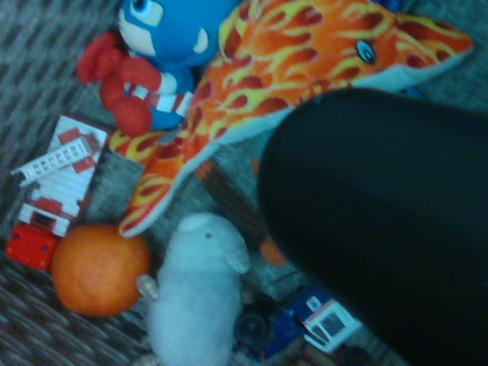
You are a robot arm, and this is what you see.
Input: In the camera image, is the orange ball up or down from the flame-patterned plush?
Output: Down.
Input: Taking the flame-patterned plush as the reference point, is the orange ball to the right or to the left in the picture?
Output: Left.
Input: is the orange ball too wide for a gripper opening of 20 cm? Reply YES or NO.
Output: NO.
